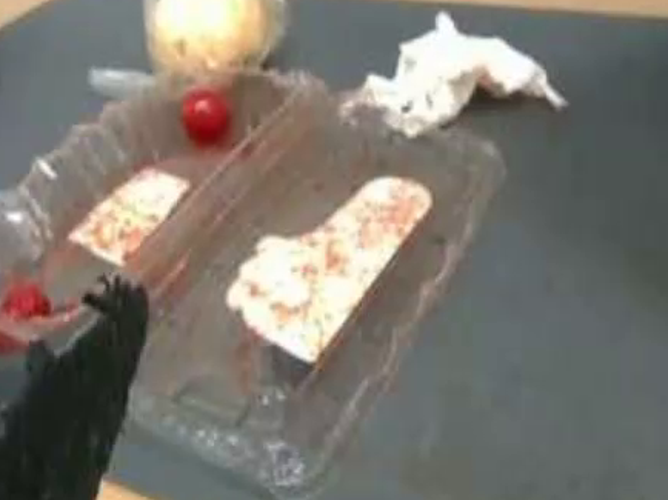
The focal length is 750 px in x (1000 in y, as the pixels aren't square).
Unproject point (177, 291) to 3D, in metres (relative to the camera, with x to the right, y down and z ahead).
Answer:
(-0.072, 0.015, 0.361)

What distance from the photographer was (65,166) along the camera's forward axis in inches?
15.47

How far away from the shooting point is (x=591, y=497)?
0.25 m

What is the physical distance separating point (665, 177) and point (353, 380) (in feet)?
0.62

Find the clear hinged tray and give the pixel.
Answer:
(231, 248)

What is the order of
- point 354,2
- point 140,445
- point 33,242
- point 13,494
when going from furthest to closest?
point 354,2, point 33,242, point 140,445, point 13,494

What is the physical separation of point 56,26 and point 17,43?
3.4cm

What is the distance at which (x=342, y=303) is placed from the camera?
12.92 inches

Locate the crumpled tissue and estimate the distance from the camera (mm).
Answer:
(453, 77), 439 mm

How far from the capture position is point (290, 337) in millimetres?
313

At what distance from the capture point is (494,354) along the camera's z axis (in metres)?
0.31

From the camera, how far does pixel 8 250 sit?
0.37 meters

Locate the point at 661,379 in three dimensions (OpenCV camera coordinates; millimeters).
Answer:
(129, 38, 282)

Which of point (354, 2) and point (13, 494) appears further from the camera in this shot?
point (354, 2)

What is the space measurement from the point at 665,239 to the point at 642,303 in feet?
0.14

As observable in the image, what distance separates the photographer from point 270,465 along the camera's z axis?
284 mm

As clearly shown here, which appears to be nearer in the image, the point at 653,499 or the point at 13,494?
the point at 13,494

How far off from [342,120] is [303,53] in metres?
0.12

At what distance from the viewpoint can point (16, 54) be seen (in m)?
0.62
